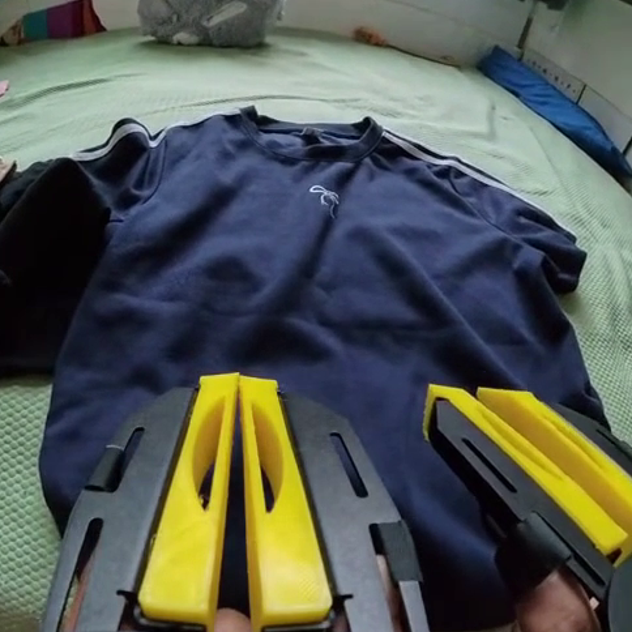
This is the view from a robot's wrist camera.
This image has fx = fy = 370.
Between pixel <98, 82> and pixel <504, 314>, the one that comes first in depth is pixel <504, 314>.
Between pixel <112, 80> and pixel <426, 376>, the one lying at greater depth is pixel <112, 80>.
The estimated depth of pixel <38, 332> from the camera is 29.0 cm.
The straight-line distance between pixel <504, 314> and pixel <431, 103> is 84.4 cm.
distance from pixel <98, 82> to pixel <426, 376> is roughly 106.5 cm
